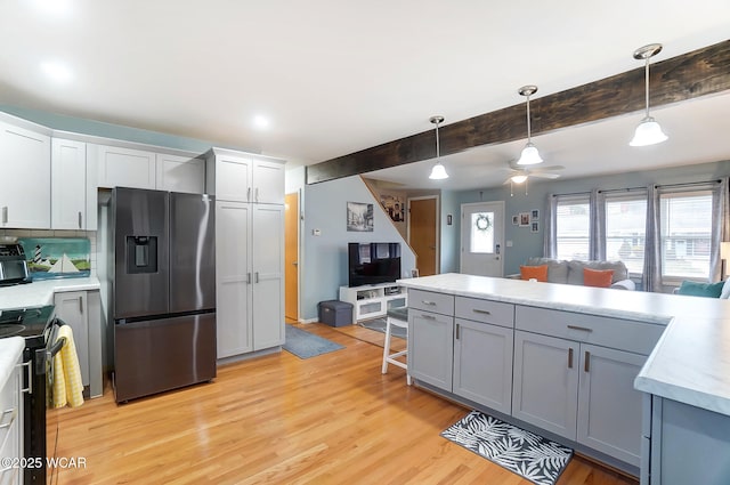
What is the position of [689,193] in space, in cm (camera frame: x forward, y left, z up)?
(489, -471, 71)

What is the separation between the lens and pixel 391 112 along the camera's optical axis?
2.92m

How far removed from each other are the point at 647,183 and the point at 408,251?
392 centimetres

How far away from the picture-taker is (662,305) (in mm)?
1866

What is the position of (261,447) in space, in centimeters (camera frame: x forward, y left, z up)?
(207, 63, -126)

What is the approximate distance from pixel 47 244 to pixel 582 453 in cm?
431

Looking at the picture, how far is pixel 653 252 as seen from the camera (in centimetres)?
516

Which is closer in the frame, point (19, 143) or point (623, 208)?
point (19, 143)

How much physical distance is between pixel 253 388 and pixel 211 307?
807 millimetres

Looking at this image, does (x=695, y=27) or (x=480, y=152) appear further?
(x=480, y=152)

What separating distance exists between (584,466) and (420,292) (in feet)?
4.75

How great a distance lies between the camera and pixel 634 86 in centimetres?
216

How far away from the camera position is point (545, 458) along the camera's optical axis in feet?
6.43

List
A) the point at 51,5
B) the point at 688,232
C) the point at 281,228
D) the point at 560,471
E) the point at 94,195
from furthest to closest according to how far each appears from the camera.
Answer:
the point at 688,232
the point at 281,228
the point at 94,195
the point at 560,471
the point at 51,5

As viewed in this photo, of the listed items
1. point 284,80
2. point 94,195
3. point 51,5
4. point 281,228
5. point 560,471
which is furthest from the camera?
point 281,228

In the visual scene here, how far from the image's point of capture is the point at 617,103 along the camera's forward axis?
223 centimetres

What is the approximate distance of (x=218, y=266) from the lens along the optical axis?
327 cm

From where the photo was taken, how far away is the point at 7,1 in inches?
60.1

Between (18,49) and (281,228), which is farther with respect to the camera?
(281,228)

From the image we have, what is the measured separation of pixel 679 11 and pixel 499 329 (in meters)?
1.90

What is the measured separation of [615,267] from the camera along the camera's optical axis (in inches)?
200

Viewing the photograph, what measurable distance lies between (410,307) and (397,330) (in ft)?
6.17

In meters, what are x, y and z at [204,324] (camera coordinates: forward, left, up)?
(3.00, 1.43, -0.73)
